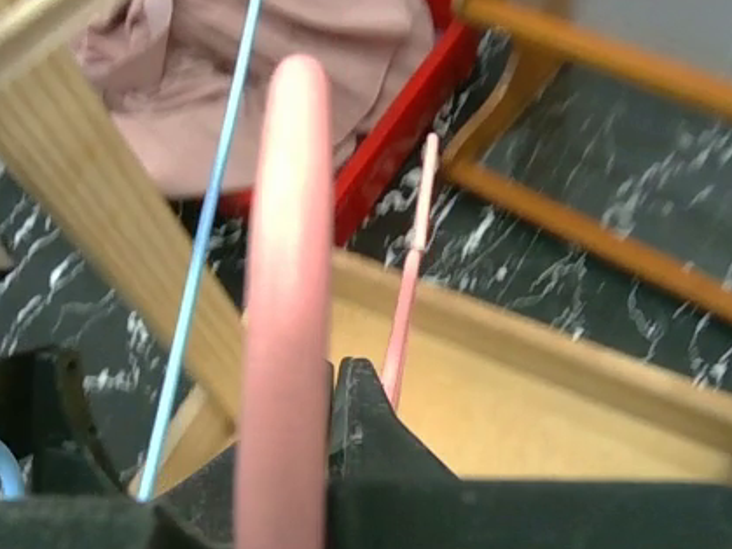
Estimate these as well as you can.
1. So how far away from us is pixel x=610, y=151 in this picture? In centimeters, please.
From the viewpoint of this photo, pixel x=610, y=151 is 63.0 cm away.
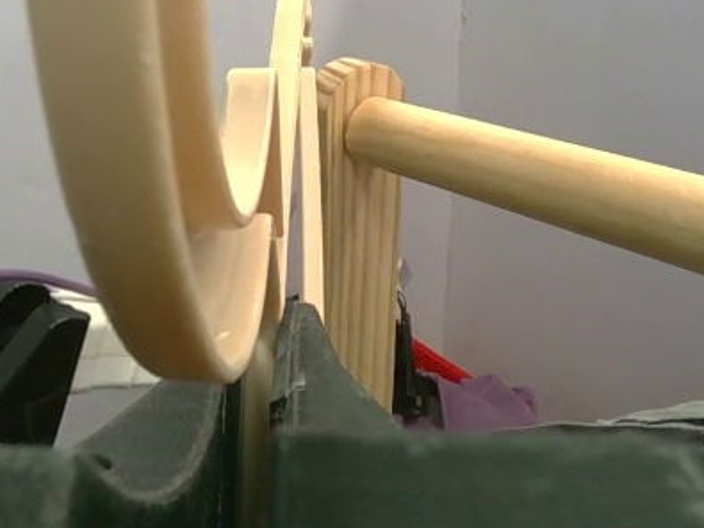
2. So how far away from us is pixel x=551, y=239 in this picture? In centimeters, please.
From the viewpoint of this photo, pixel x=551, y=239 is 93.8 cm away.
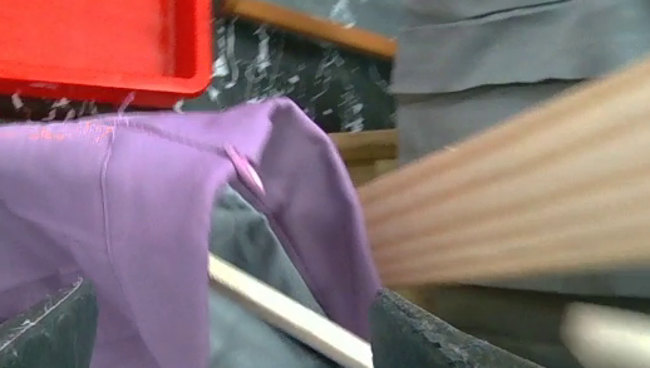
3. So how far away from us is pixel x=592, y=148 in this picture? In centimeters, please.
From the viewpoint of this photo, pixel x=592, y=148 is 14.8 cm away.
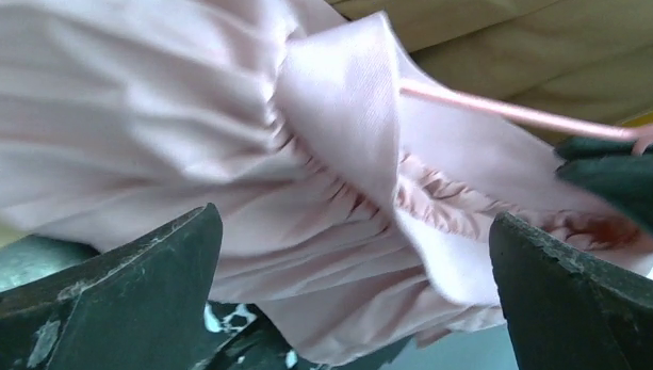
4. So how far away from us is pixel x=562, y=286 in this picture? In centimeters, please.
From the viewpoint of this photo, pixel x=562, y=286 is 9.0 cm away.
